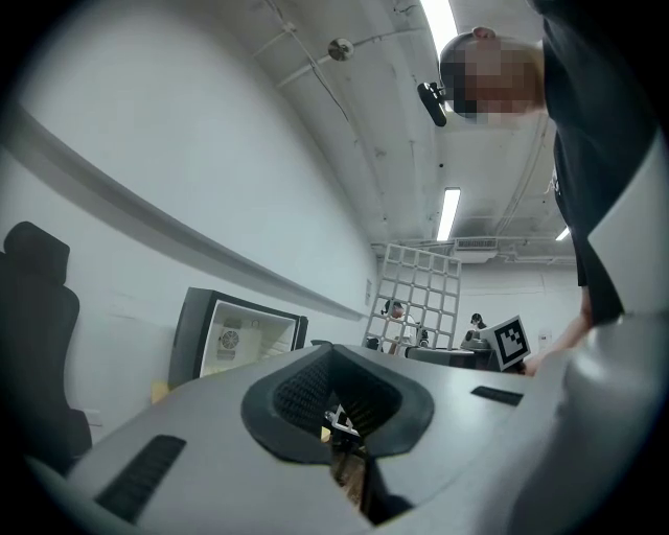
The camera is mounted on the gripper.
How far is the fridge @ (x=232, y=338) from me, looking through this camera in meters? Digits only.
0.61
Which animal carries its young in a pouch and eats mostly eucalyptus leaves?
The koala
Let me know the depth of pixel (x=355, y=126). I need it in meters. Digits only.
1.45
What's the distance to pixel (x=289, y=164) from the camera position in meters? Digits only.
1.24
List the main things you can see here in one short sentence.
I can see a person in dark clothes, a dark chair, an open box-like appliance, a white grid rack, ceiling lights and part of a gripper.
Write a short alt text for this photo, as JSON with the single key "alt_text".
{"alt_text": "Fisheye view from a gripper in a white-walled room, with a person leaning in at the right."}
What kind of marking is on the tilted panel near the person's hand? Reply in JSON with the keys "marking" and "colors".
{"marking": "square marker pattern, like a fiducial tag", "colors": ["black", "white"]}
